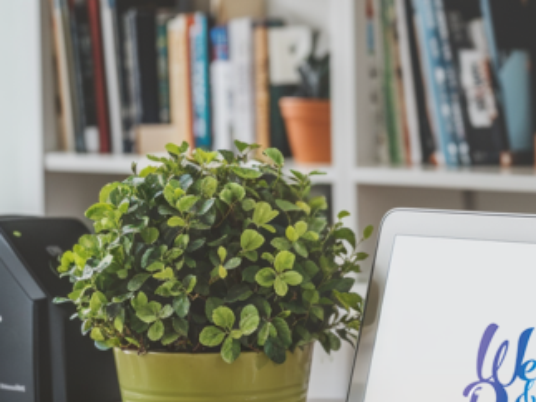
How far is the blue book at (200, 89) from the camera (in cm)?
260.5
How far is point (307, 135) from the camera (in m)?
2.451
